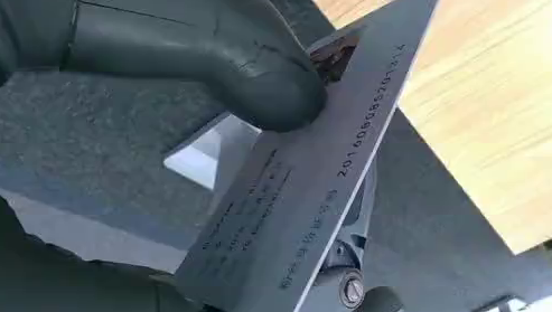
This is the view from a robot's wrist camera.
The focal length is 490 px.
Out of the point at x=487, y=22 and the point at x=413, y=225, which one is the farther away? point at x=413, y=225
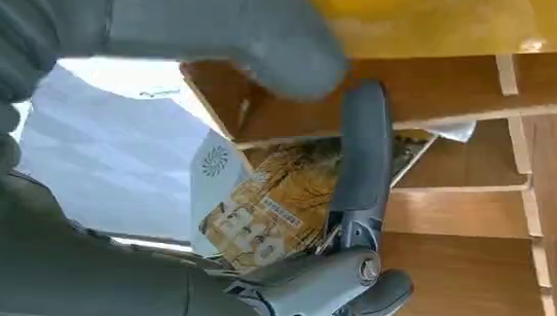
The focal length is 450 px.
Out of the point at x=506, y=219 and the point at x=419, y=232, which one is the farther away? point at x=419, y=232
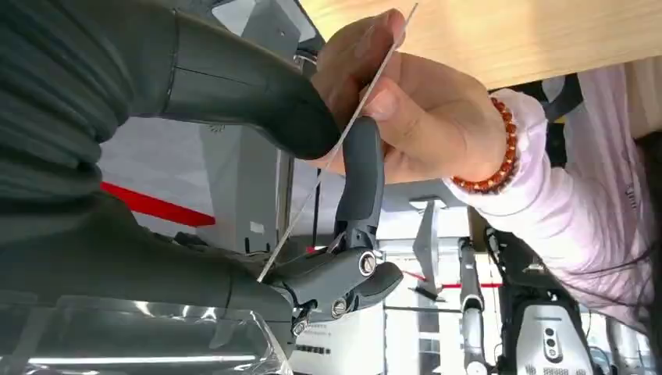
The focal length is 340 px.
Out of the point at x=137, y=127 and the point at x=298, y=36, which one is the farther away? point at x=137, y=127
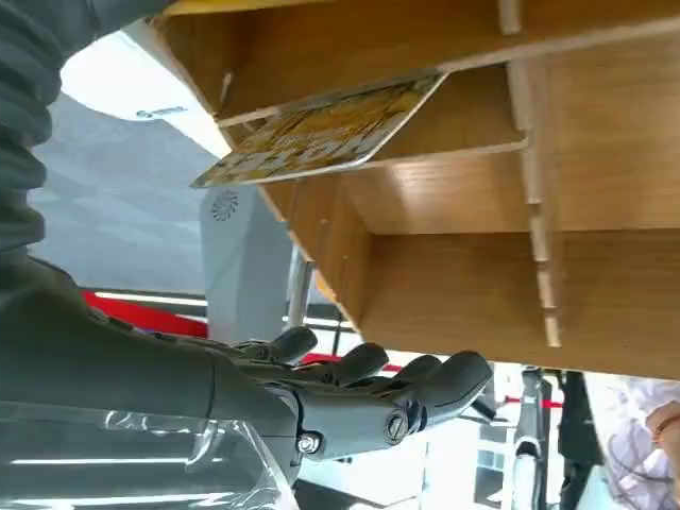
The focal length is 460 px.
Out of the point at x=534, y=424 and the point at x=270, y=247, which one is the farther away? point at x=534, y=424
